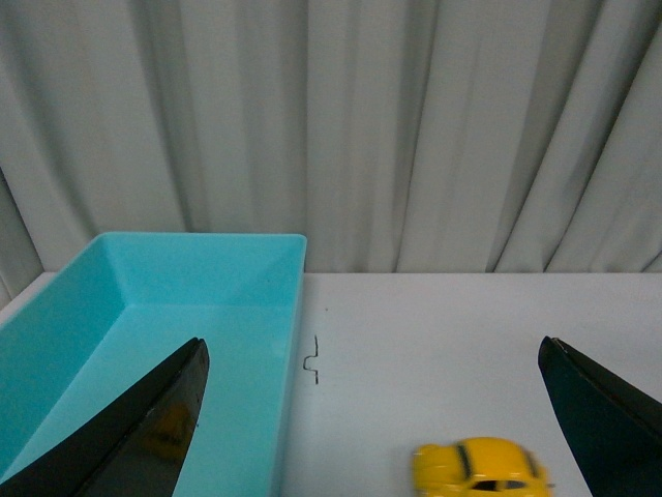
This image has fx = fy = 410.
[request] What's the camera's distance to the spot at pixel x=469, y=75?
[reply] It's roughly 42.6 cm from the lens.
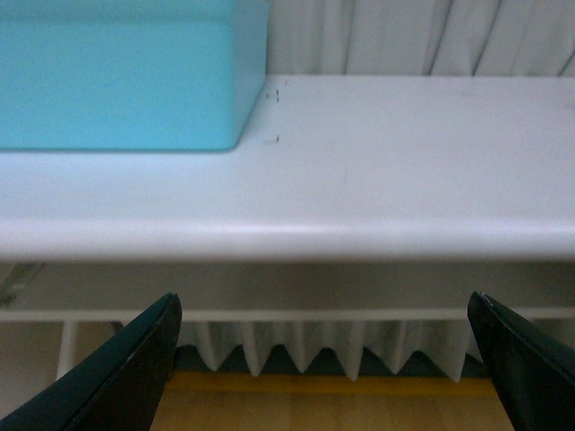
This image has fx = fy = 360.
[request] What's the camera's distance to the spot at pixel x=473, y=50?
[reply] It's roughly 54.7 cm from the lens.
